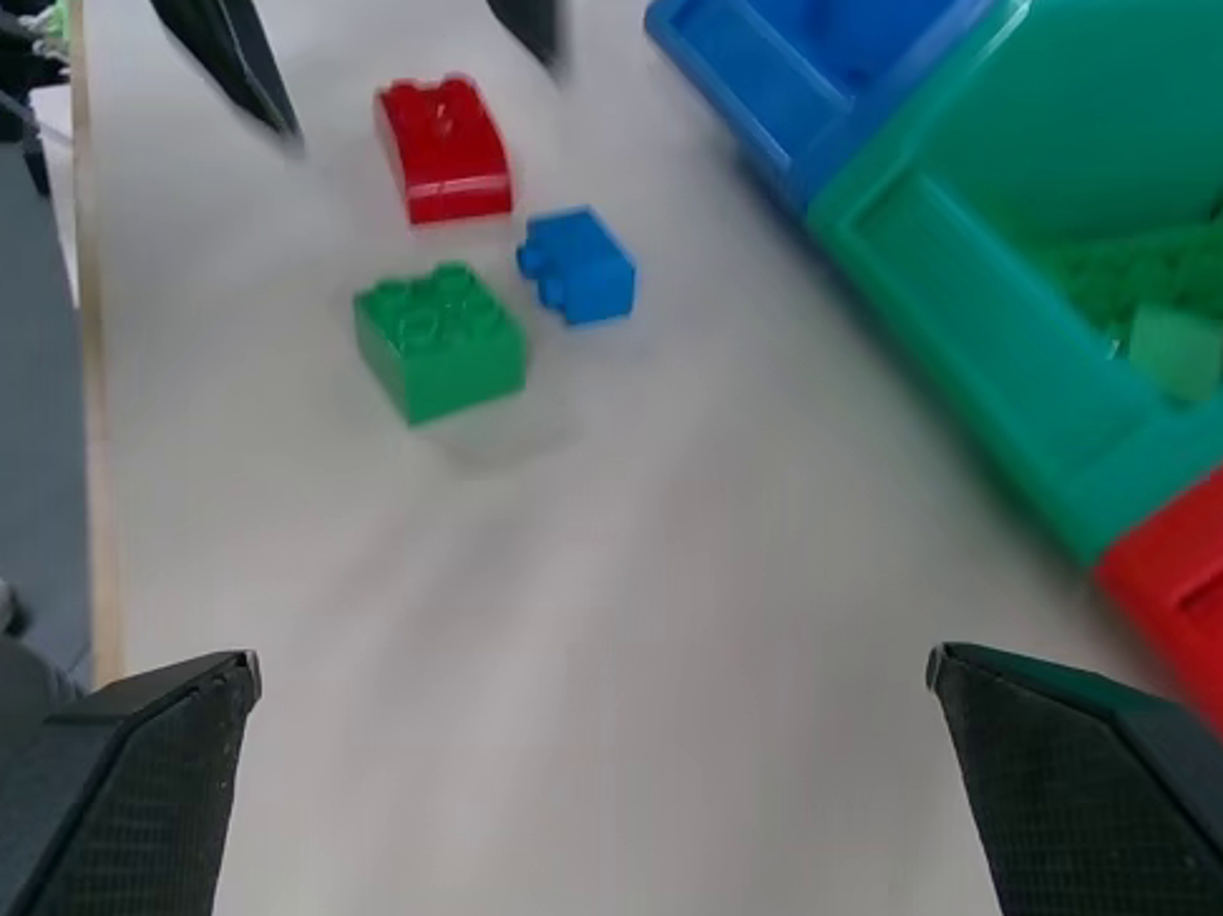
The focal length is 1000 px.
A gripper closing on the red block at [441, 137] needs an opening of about 1.3 inches.
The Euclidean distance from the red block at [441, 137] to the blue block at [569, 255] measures 2.7 inches.
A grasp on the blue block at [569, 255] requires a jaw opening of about 1.0 inches.
